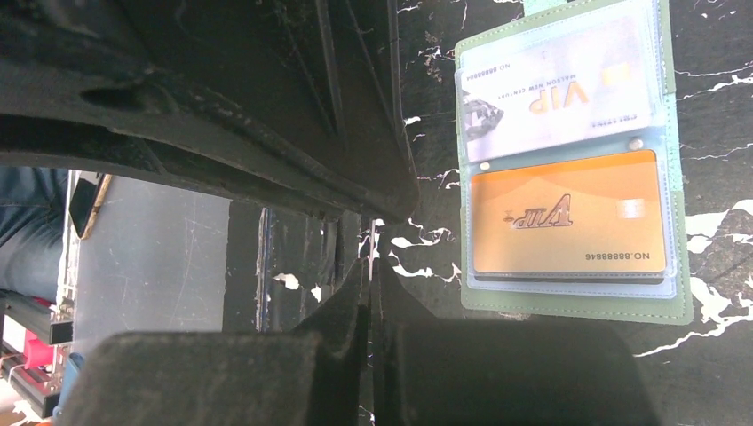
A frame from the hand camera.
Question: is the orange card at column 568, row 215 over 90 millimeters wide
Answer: no

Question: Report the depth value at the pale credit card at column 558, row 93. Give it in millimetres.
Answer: approx. 194 millimeters

